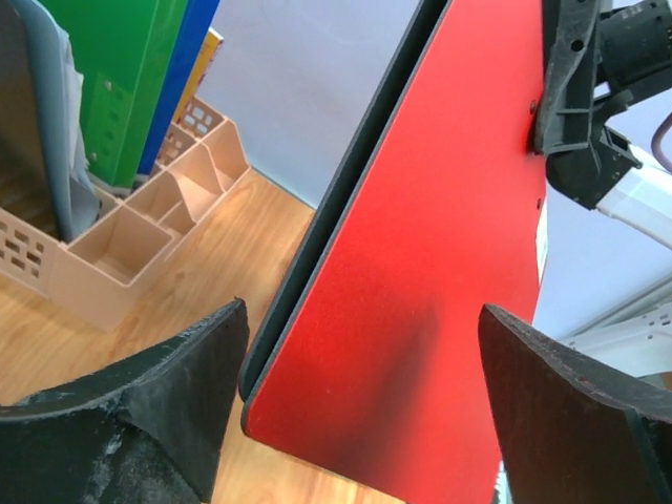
For the surface at [573, 74] and the surface at [299, 480], whose distance to the camera is larger?

surface at [299, 480]

Of the two, the surface at [574, 88] and the surface at [404, 311], which is closest to the camera?

surface at [404, 311]

Which one is less deep in the scene, the surface at [45, 343] or the surface at [489, 342]?

surface at [489, 342]

Give the 3D distance separating the surface at [574, 88] and the surface at [299, 480]. Answer in cm.

45

